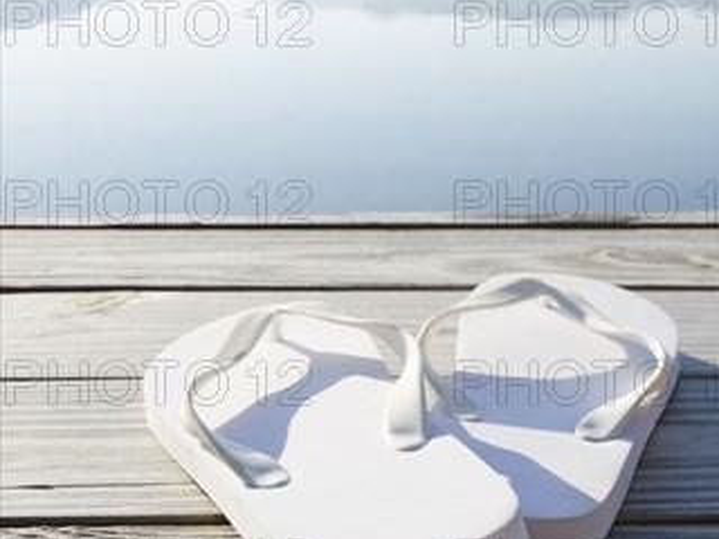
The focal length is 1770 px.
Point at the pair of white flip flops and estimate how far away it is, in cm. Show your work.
Pixel: (416, 436)
Opposite edges: (183, 463), (663, 405)
Size in pixels = √((663 − 183)² + (463 − 405)²) = 483 px
Actual size ≈ 18.6 cm
Distance = focal length × actual size ÷ size in pixels = 1770 × 18.6 ÷ 483 = 68.2 cm
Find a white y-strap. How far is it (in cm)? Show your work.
Pixel: (580, 315)
Opposite edges: (432, 315), (668, 382)
Size in pixels = √((668 − 432)² + (382 − 315)²) = 245 px
Actual size ≈ 10.6 cm
Distance = focal length × actual size ÷ size in pixels = 1770 × 10.6 ÷ 245 = 76.6 cm
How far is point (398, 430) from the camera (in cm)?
66.2
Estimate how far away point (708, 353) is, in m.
0.812
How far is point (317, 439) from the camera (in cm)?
67.0
